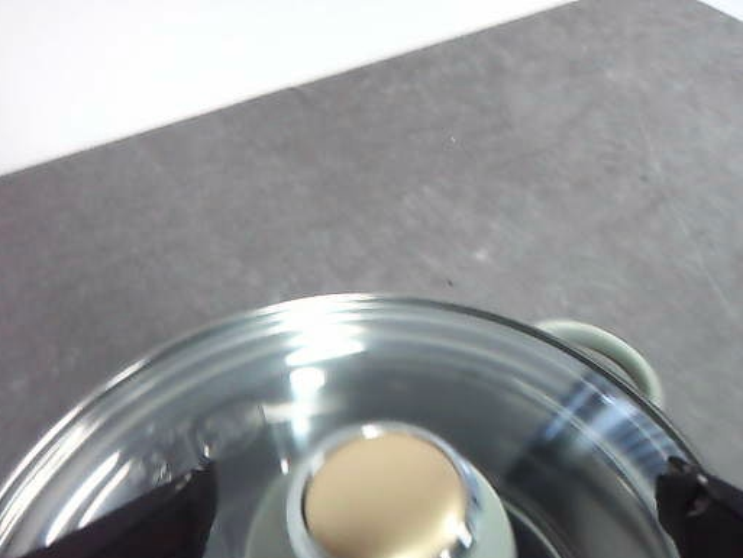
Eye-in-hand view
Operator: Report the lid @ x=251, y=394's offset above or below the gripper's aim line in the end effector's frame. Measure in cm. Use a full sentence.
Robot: For the arm to point straight at the lid @ x=251, y=394, its up/down shift in the gripper's own frame is 3.2 centimeters down.
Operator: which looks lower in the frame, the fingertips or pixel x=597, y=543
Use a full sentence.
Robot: In the frame, pixel x=597, y=543 appears lower than the fingertips.
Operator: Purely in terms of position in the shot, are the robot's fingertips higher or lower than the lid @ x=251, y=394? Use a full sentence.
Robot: The robot's fingertips are lower in the shot.
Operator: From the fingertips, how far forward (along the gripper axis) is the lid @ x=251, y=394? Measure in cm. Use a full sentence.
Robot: The approach depth from the fingertips to the lid @ x=251, y=394 is about 11.2 centimeters.
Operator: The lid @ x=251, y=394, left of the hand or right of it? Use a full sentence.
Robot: Measured against the claw, the lid @ x=251, y=394 lies left.
